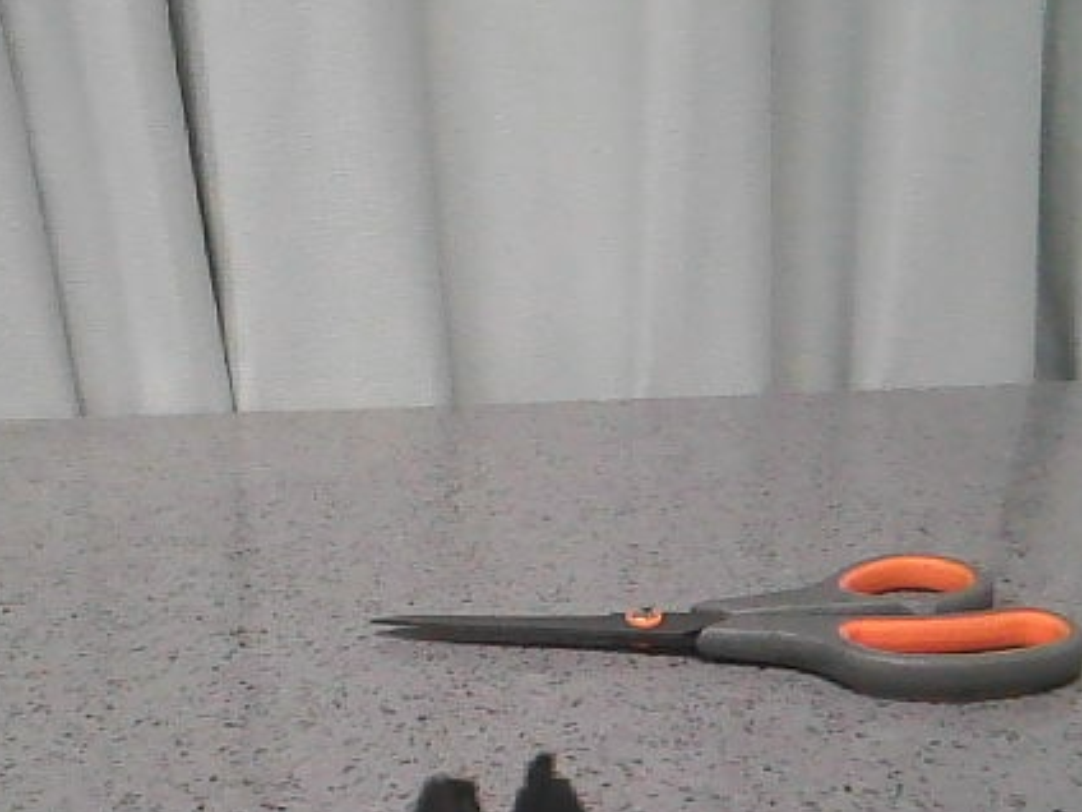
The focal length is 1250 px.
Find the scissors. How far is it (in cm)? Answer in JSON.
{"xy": [899, 624], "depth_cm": 35.9}
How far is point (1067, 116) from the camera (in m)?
0.61
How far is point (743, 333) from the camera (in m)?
0.61
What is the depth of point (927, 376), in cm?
62.7
